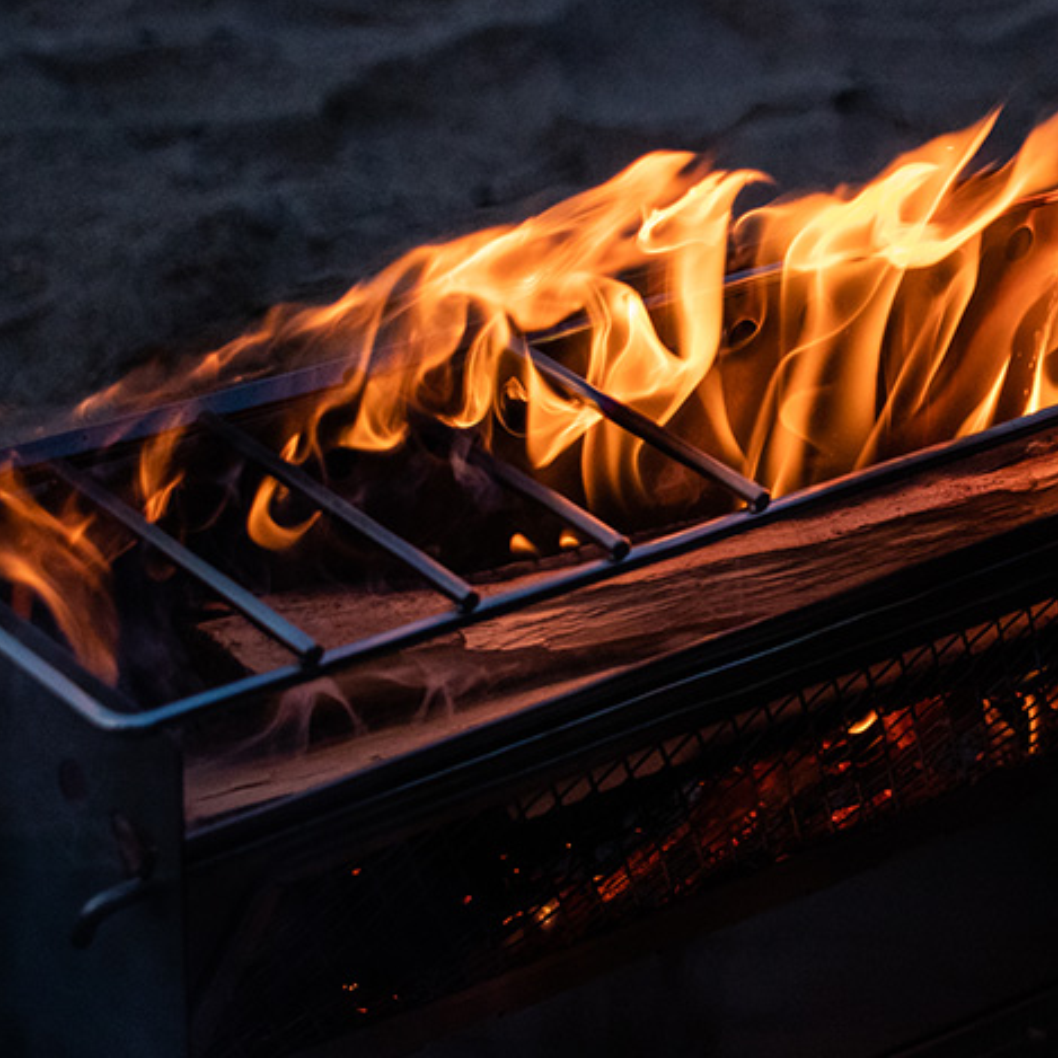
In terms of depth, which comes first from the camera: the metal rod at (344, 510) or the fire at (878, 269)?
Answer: The metal rod
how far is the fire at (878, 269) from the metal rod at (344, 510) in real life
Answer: Approximately 0.21 m
